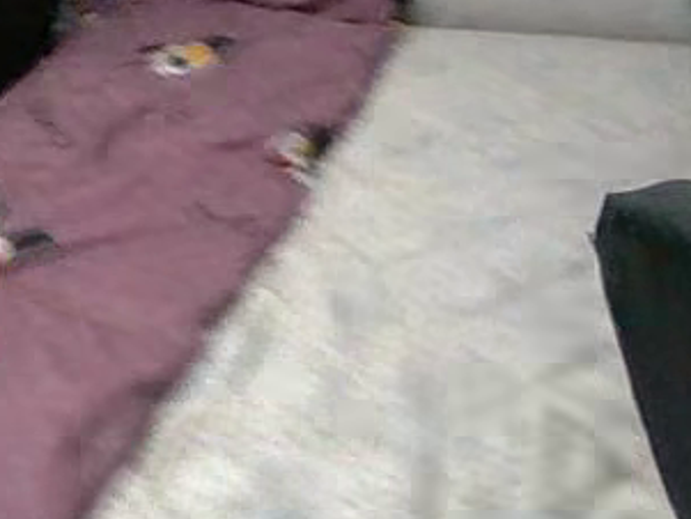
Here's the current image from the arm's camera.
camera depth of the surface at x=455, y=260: 879 millimeters
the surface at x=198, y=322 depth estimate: 769 millimeters
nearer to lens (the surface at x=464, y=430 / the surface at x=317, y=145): the surface at x=464, y=430
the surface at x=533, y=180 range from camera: 1007 millimeters
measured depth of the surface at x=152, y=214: 894 millimeters
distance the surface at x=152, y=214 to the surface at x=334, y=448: 331 millimeters
